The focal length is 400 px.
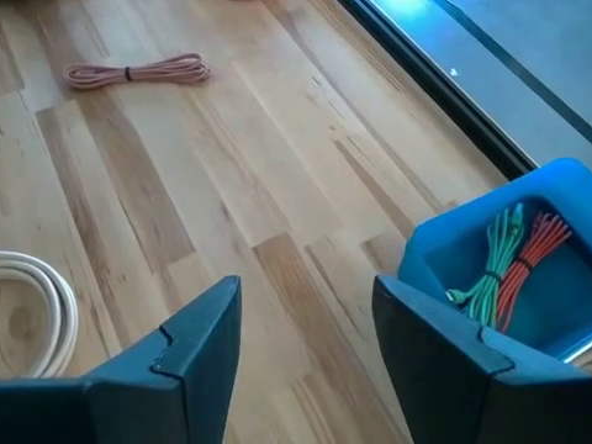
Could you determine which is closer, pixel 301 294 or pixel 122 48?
pixel 301 294

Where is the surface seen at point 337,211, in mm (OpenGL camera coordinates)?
(40, 10, -395)

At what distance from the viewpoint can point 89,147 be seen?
1.320ft

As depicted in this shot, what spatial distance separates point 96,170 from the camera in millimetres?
391

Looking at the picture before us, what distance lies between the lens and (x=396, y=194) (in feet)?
1.35

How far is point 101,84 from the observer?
0.44 metres

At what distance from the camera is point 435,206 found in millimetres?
408

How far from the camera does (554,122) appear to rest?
1.73 metres

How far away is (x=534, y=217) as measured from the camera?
1.266ft

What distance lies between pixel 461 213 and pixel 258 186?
7.38 inches

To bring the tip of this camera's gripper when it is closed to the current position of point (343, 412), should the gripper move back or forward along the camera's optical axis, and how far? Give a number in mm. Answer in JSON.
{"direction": "forward", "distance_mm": 202}

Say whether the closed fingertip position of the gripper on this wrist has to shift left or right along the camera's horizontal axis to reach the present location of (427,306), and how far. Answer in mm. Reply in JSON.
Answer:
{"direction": "right", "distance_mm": 23}

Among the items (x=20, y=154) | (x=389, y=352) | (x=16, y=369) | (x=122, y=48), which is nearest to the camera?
(x=389, y=352)

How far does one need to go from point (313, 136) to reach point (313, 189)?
69 millimetres

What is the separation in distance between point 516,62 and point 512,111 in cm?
31.1

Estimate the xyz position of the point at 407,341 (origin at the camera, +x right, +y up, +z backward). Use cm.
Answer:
(2.3, -2.5, -8.6)

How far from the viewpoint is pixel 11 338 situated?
310 millimetres

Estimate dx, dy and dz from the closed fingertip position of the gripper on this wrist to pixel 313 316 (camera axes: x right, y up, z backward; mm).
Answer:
(10, -62, -234)

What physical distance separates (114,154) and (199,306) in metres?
0.37

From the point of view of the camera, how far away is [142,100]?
0.44 meters

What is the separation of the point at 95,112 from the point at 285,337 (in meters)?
0.31

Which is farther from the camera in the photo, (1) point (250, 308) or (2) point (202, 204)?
(2) point (202, 204)

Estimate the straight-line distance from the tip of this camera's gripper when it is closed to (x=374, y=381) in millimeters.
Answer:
248

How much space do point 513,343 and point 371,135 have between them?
0.40m

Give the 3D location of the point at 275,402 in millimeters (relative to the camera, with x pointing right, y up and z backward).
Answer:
(-16, -141, -309)

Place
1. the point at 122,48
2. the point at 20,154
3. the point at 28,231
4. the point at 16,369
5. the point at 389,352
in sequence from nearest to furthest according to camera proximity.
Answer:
the point at 389,352 < the point at 16,369 < the point at 28,231 < the point at 20,154 < the point at 122,48

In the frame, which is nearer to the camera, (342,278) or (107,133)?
(342,278)
